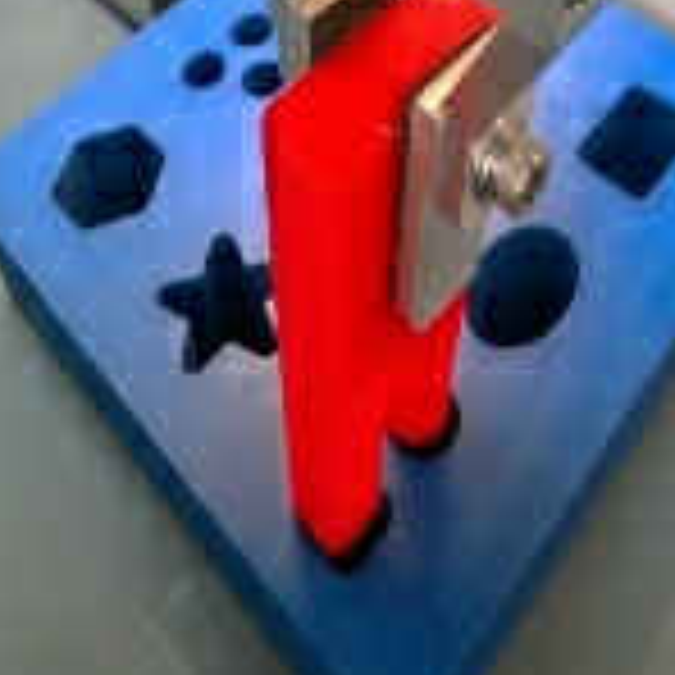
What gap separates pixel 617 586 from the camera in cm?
23.7

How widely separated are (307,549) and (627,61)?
197 millimetres

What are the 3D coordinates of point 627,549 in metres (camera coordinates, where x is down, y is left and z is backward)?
(0.055, -0.100, -0.243)

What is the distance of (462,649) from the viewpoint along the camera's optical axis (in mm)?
182

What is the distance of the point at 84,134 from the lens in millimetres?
283

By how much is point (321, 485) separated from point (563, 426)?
8.0 cm

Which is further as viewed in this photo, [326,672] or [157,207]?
[157,207]

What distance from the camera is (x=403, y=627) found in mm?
186

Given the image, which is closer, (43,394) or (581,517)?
(581,517)

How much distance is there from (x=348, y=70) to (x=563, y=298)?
150 mm

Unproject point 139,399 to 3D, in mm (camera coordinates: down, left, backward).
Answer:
(15, 62, -224)

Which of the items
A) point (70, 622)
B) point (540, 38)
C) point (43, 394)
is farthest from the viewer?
point (43, 394)

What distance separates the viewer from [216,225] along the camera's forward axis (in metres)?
0.256

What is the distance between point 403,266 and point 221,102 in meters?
0.175

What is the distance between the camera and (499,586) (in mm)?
189

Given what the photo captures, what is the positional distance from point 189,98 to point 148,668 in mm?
164

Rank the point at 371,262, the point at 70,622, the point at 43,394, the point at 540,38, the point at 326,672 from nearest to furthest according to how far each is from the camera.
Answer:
1. the point at 540,38
2. the point at 371,262
3. the point at 326,672
4. the point at 70,622
5. the point at 43,394

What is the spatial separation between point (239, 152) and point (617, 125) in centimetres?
14.9

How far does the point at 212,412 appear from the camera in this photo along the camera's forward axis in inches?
8.66

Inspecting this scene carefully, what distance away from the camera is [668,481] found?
254 millimetres

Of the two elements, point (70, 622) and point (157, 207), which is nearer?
point (70, 622)

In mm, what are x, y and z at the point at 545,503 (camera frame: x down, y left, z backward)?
(35, -58, -200)

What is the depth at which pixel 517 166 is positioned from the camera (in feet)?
0.364
